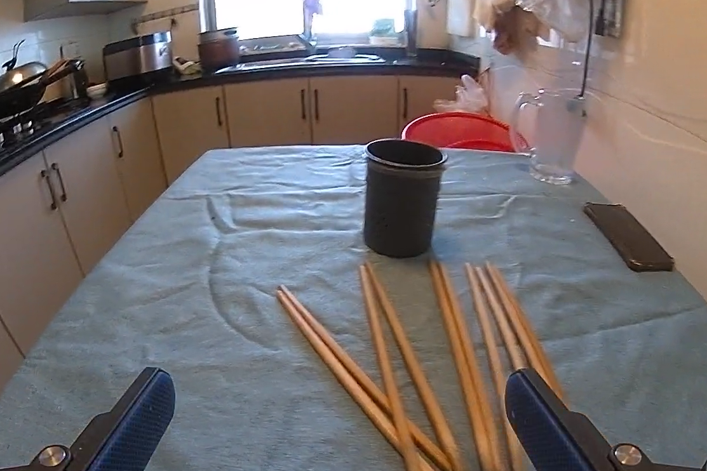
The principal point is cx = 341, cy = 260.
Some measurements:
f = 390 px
**Question:** Tell me the coordinates of the black phone in the camera's frame of reference, where the axes are x right, y up, z backward, in centimetres.
**Answer:** (37.0, 1.1, -38.4)

